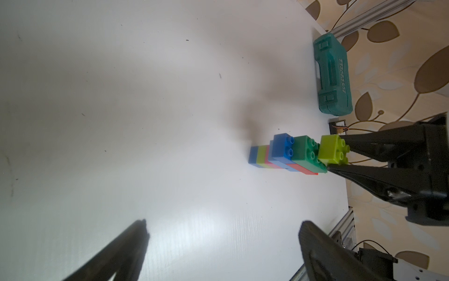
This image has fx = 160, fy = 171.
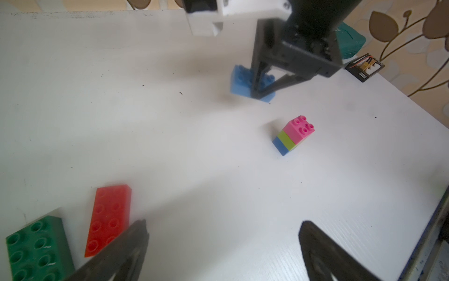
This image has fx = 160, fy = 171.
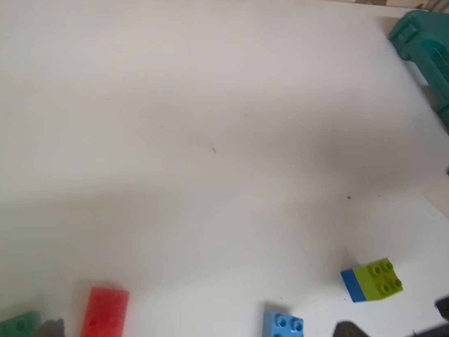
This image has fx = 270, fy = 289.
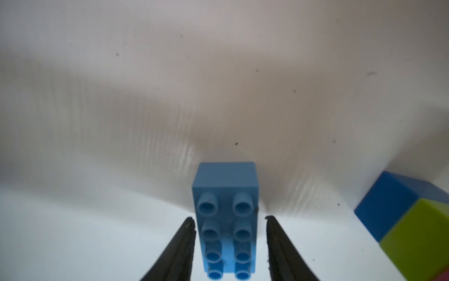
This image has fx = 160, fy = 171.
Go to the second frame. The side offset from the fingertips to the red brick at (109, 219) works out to 12 cm to the left.
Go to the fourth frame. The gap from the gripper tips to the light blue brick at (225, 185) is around 4 cm.
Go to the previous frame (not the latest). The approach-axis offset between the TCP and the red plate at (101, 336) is 8 cm.
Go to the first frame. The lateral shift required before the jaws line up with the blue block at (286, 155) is 9 cm to the right.
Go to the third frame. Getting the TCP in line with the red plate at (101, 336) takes 8 cm to the left and 11 cm down.
